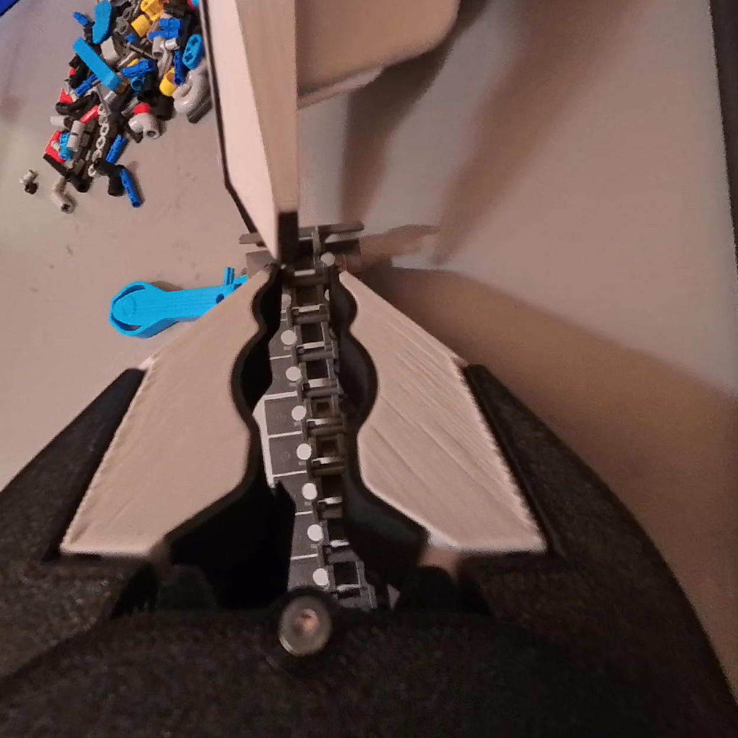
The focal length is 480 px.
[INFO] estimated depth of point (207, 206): 202 mm.
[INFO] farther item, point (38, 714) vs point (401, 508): Point (401, 508).
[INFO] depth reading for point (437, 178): 158 mm.
